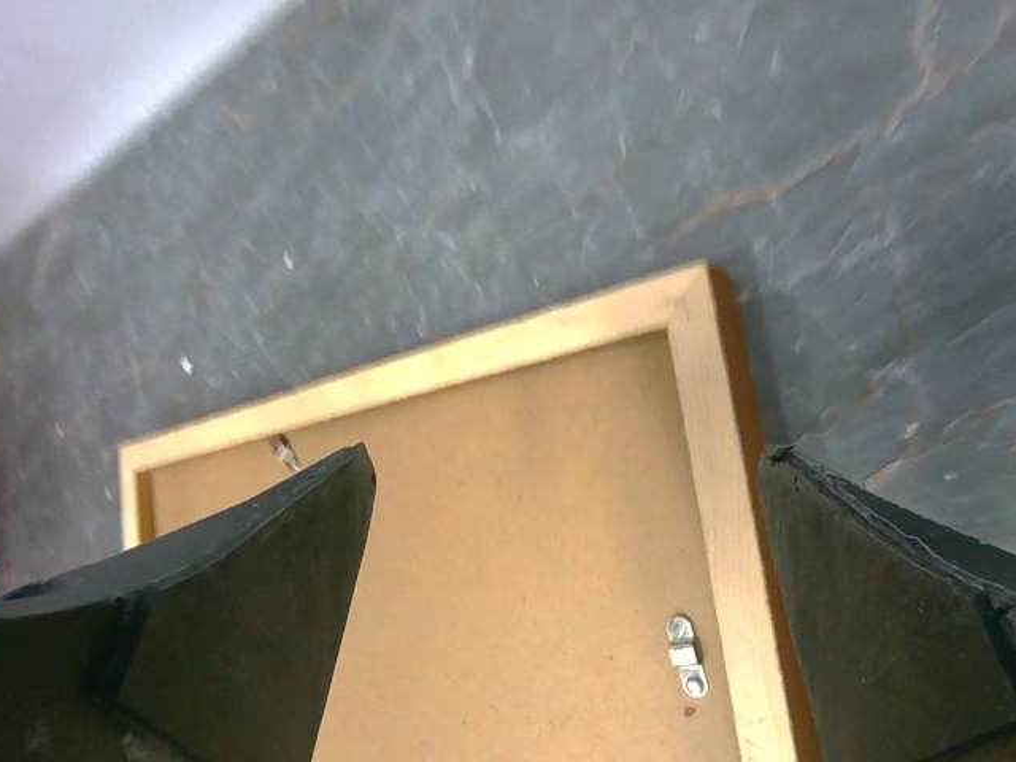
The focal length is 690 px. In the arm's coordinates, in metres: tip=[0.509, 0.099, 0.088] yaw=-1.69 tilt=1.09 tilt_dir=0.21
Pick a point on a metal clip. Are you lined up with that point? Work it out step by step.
Metal clip: pixel (685, 654)
Where the gripper would land, going straight down: (688, 460)
Offset right in the image ≈ -0.003 m
Offset up in the image ≈ -0.059 m
Image right, in the arm's axes = (cos(yaw), sin(yaw)) = (cos(-1.69), sin(-1.69)) = (-0.119, -0.993)
Image up, in the arm's axes = (-sin(yaw), cos(yaw)) = (0.993, -0.119)
Move = offset right × image right + offset up × image up = -0.003 × (-0.119, -0.993) + (-0.059) × (0.993, -0.119) = (-0.058, 0.010) m
New position = tip + move = (0.509, 0.099) + (-0.058, 0.010) = (0.451, 0.109) m
Distance to move = √((-0.058)² + 0.010²) = 0.059 m
Lined up (within 0.02 m)? 0.059 ≥ 0.02, so no
